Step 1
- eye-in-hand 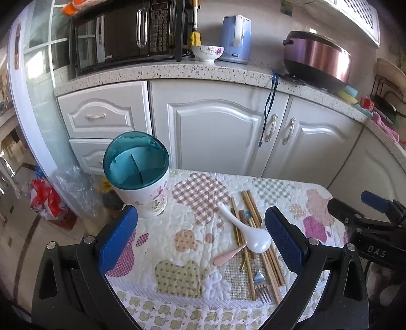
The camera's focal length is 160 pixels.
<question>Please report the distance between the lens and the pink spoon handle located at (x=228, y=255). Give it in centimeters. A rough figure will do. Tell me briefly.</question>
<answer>The pink spoon handle located at (x=228, y=255) sits about 25 cm away.</answer>
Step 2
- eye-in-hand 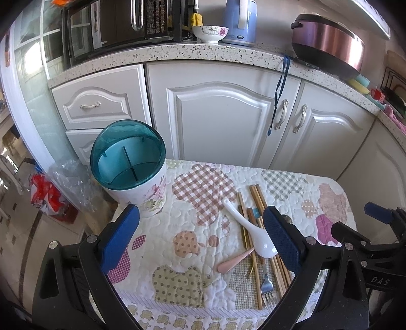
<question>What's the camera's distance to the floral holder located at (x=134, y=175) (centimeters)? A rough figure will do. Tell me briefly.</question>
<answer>23 cm.</answer>
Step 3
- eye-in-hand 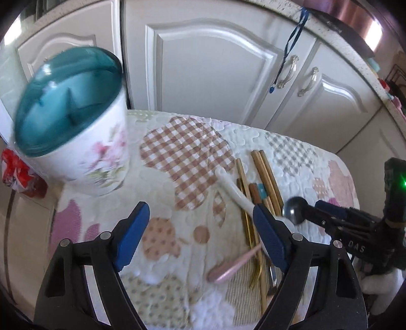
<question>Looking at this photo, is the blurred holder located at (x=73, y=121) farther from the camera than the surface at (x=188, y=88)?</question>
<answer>No.</answer>
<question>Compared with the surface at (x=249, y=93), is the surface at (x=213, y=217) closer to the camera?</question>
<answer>Yes.</answer>
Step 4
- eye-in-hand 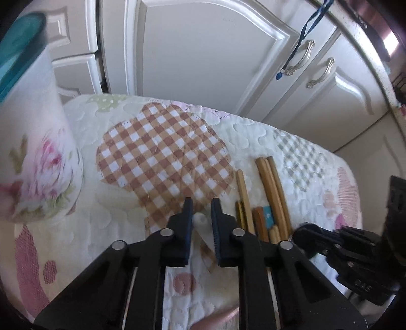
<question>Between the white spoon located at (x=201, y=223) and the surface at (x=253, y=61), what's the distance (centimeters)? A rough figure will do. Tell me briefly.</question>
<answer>Just about 31 cm.</answer>
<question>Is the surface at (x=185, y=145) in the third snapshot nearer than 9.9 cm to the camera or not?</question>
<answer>No.</answer>
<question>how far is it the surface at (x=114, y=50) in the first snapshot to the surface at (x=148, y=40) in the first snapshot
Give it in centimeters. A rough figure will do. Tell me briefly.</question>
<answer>It's about 15 cm.</answer>
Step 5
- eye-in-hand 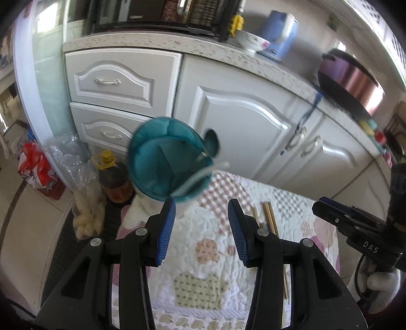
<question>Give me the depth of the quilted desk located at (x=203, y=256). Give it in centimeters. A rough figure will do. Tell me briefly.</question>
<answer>About 24 cm from the camera.</answer>
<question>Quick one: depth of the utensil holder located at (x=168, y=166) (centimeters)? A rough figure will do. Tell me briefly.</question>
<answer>It's 24 cm away.</answer>
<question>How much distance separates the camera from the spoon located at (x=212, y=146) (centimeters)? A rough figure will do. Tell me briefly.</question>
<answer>Depth: 21 cm.</answer>
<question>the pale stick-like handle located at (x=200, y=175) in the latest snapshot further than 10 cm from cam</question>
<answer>Yes.</answer>
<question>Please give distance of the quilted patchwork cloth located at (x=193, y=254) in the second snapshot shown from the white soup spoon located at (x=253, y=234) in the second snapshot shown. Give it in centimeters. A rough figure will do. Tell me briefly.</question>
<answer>About 11 cm.</answer>
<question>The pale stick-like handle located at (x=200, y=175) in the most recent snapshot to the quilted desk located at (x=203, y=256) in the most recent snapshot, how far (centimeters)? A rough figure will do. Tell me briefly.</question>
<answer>Close to 15 cm.</answer>
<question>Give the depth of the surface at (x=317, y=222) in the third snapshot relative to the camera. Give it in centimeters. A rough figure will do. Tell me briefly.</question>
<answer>14 cm or so.</answer>
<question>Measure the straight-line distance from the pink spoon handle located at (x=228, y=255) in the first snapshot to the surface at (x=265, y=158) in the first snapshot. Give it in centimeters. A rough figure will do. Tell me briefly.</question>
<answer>Best guess: 42 cm.</answer>
